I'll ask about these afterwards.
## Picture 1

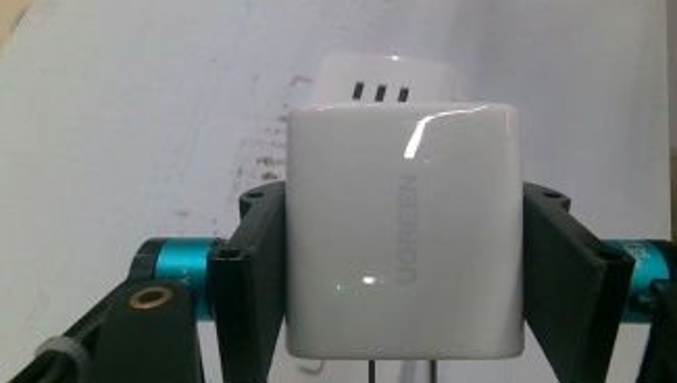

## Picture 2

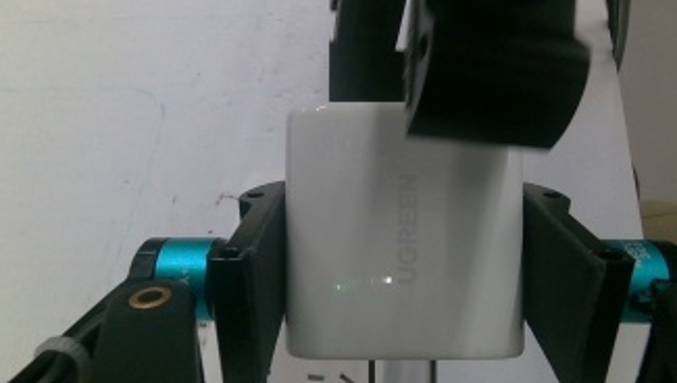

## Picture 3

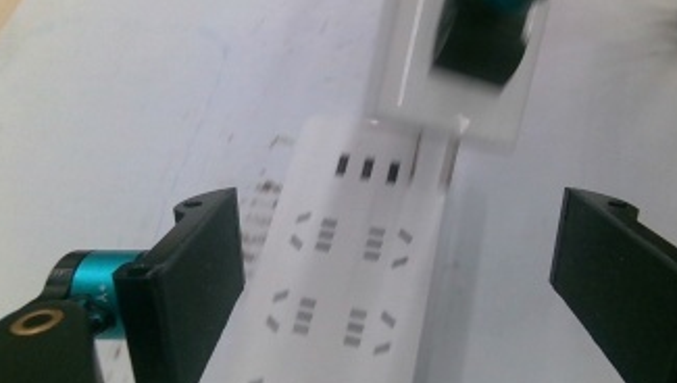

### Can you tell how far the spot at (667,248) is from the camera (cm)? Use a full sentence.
Along the camera's viewing axis, the spot at (667,248) is 7.6 cm out.

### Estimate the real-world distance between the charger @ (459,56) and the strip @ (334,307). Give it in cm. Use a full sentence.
distance from the charger @ (459,56) to the strip @ (334,307) is roughly 12.5 cm

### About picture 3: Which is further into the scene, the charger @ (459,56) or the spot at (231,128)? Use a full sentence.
Of the pair the charger @ (459,56) and the spot at (231,128), the one farther out is the spot at (231,128).

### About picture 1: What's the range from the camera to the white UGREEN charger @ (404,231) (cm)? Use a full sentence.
The white UGREEN charger @ (404,231) sits 9.1 cm from the camera.

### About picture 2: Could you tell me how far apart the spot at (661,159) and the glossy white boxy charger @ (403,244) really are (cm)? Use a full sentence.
The distance separating the spot at (661,159) and the glossy white boxy charger @ (403,244) is roughly 105.3 cm.

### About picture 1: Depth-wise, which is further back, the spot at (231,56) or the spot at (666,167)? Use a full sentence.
When the spot at (231,56) and the spot at (666,167) are compared by camera distance, the farther is the spot at (231,56).

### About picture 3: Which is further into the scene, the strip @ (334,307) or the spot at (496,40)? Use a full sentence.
Of the strip @ (334,307) and the spot at (496,40), the one farther from the camera is the strip @ (334,307).

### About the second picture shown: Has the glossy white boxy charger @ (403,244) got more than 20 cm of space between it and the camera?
No.

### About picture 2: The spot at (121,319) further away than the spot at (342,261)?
No.

